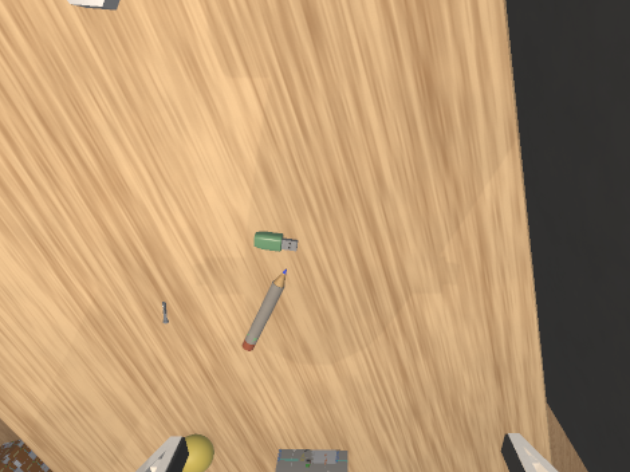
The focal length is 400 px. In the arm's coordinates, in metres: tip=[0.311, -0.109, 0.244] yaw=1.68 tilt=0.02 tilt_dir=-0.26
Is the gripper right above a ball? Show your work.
Ball: at (199, 455)
Going straight down, the gripper lands at: (346, 219)
Error right in the picture ≈ -0.147 m
Error up in the picture ≈ -0.229 m
Picture right, in the arm's axes = (cos(yaw), sin(yaw)) = (cos(1.68), sin(1.68)) = (-0.109, 0.994)
Picture up, in the arm's axes = (-sin(yaw), cos(yaw)) = (-0.994, -0.109)
Move = error right × picture right + error up × picture up = -0.147 × (-0.109, 0.994) + (-0.229) × (-0.994, -0.109) = (0.244, -0.121) m
New position = tip + move = (0.311, -0.109) + (0.244, -0.121) = (0.555, -0.230) m
Length of the move = √(0.244² + (-0.121)²) = 0.272 m
Lined up (within 0.02 m)? 0.272 ≥ 0.02, so no
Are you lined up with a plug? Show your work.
Plug: at (274, 242)
Going straight down, the gripper lands at: (346, 219)
Error right in the picture ≈ -0.056 m
Error up in the picture ≈ -0.013 m
Picture right, in the arm's axes = (cos(yaw), sin(yaw)) = (cos(1.68), sin(1.68)) = (-0.109, 0.994)
Picture up, in the arm's axes = (-sin(yaw), cos(yaw)) = (-0.994, -0.109)
Move = error right × picture right + error up × picture up = -0.056 × (-0.109, 0.994) + (-0.013) × (-0.994, -0.109) = (0.019, -0.054) m
New position = tip + move = (0.311, -0.109) + (0.019, -0.054) = (0.330, -0.163) m
Length of the move = √(0.019² + (-0.054)²) = 0.057 m
Lined up (within 0.02 m)? 0.057 ≥ 0.02, so no
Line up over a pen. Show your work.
Pen: at (264, 311)
Going straight down, the gripper lands at: (346, 219)
Error right in the picture ≈ -0.070 m
Error up in the picture ≈ -0.077 m
Picture right, in the arm's axes = (cos(yaw), sin(yaw)) = (cos(1.68), sin(1.68)) = (-0.109, 0.994)
Picture up, in the arm's axes = (-sin(yaw), cos(yaw)) = (-0.994, -0.109)
Move = error right × picture right + error up × picture up = -0.070 × (-0.109, 0.994) + (-0.077) × (-0.994, -0.109) = (0.084, -0.061) m
New position = tip + move = (0.311, -0.109) + (0.084, -0.061) = (0.395, -0.170) m
Length of the move = √(0.084² + (-0.061)²) = 0.104 m
Lined up to begin with (within 0.02 m)? 0.104 ≥ 0.02, so no
